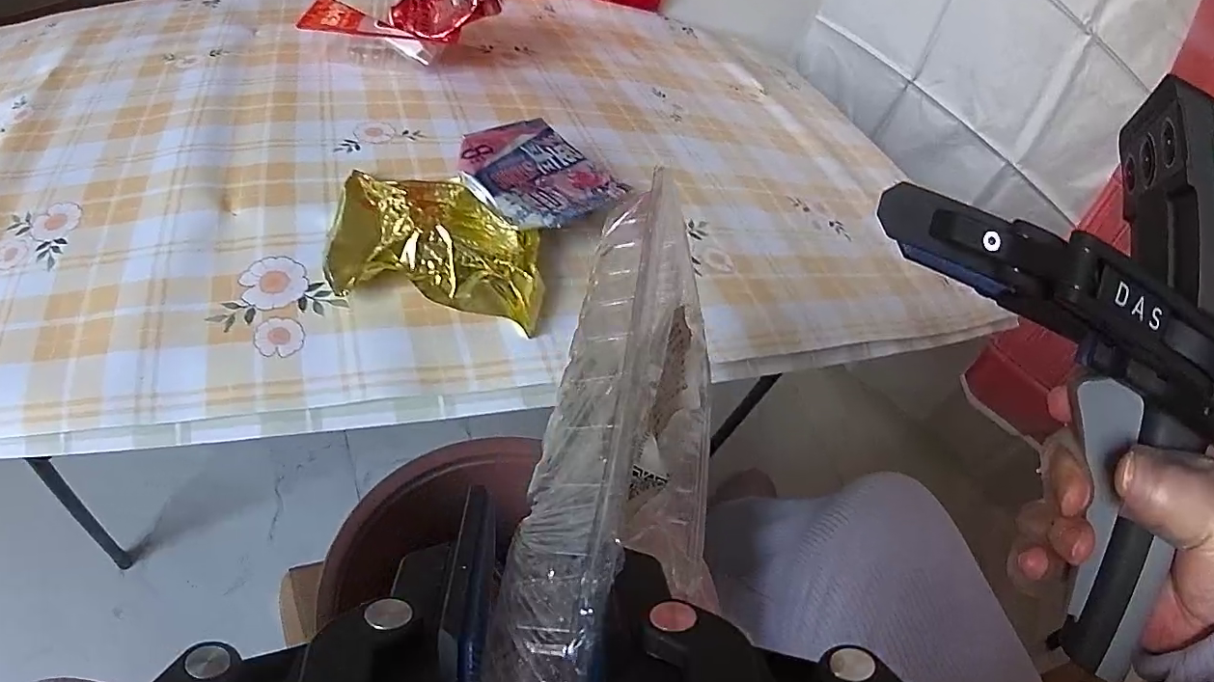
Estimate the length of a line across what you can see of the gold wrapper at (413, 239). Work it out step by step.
Actual size ≈ 12.2 cm
Endpoints: (332, 222), (539, 267)
Apparent size = √((539 - 332)² + (267 - 222)²) = 212 px
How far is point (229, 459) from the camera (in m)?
0.725
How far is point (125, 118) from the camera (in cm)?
36.6
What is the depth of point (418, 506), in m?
0.393
